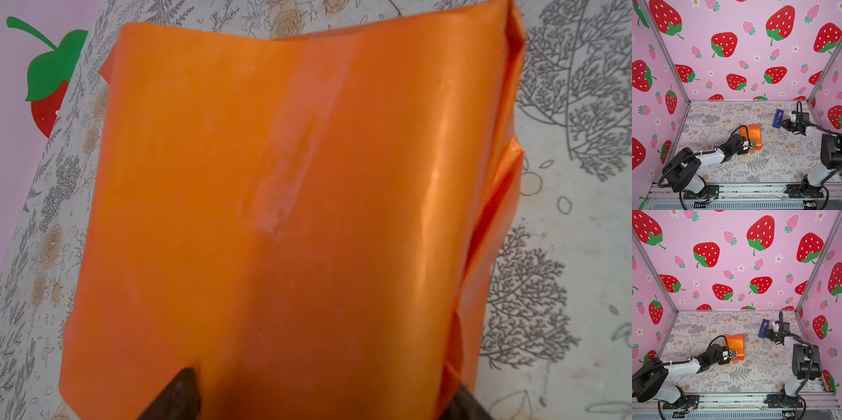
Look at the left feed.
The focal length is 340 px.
From the fingertips, the distance to the glossy orange wrapping paper seen at (292, 188) comes to fifty-two millimetres.
